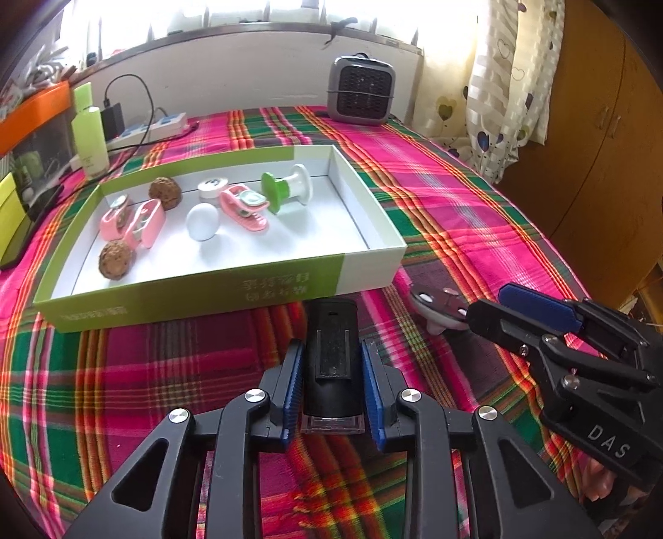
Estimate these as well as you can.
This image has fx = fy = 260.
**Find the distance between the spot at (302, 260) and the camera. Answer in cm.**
Depth: 12.0 centimeters.

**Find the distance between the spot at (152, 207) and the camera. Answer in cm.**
Depth: 16.7 centimeters.

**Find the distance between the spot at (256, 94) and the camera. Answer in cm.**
Depth: 47.5 centimeters.

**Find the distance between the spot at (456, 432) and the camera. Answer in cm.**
Depth: 6.3 centimeters.

